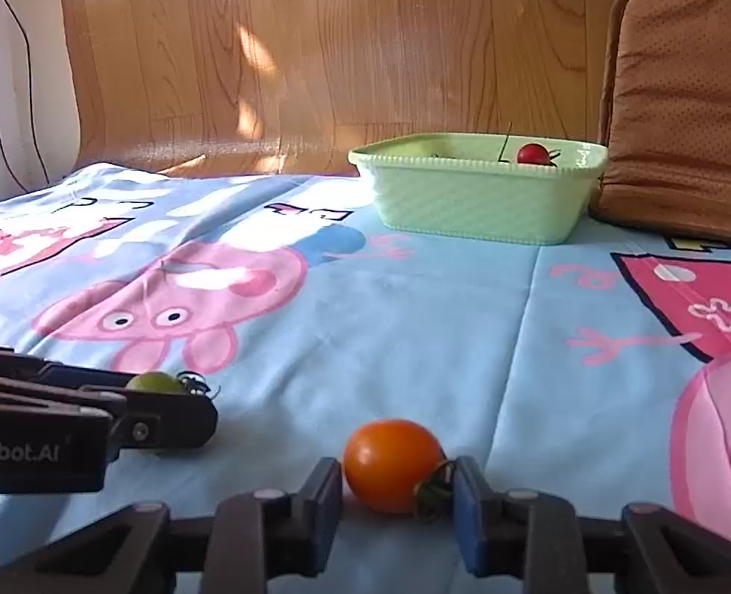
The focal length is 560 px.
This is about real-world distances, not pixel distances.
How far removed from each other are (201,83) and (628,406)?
61.6 centimetres

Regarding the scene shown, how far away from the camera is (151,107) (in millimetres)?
671

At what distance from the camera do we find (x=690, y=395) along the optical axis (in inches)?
7.34

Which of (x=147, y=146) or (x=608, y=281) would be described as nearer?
(x=608, y=281)

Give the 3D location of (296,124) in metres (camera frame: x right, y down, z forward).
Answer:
(-0.079, -0.197, 0.610)

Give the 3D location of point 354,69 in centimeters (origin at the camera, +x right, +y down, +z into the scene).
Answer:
(-1.4, -24.0, 55.5)

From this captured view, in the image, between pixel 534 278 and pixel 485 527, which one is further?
pixel 534 278

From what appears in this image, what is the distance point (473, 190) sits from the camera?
1.114 feet

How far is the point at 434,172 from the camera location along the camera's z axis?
0.344 metres

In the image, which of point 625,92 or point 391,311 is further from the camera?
point 625,92

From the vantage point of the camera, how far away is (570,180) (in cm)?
31.4

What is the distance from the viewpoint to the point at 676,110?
1.439 ft

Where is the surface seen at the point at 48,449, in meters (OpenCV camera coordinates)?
(-0.069, 0.031, 0.103)

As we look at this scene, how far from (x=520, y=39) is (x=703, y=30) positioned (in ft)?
0.584

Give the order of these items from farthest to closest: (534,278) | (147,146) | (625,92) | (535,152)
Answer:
(147,146)
(625,92)
(535,152)
(534,278)

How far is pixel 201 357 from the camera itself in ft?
0.794

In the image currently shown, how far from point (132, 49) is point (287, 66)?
0.239 meters

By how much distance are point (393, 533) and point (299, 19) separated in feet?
1.805

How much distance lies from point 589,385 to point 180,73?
0.624 m

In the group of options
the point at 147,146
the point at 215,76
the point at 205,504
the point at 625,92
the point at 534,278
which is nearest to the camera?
the point at 205,504

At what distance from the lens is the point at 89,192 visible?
1.960ft

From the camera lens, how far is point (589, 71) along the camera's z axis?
0.474 meters

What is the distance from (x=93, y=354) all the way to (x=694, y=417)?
0.267 m
